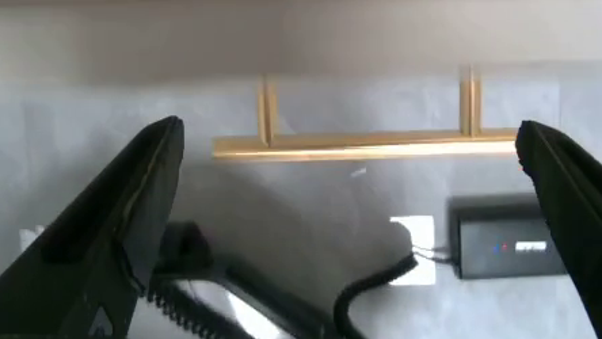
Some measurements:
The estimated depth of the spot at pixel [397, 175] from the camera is 68 cm.
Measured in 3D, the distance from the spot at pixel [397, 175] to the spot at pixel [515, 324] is 33 cm.
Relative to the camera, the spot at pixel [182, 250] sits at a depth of 62 cm.
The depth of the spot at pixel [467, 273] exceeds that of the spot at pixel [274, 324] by 22 cm.
